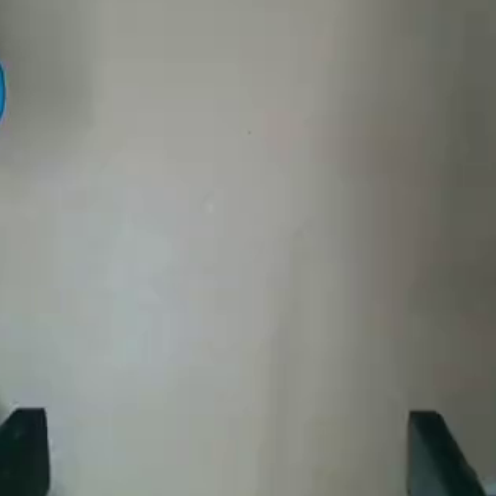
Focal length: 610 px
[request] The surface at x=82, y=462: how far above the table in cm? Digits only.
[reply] 0.0
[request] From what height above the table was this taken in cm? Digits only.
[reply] 57.0
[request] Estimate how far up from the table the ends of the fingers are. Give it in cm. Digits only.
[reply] 42.4
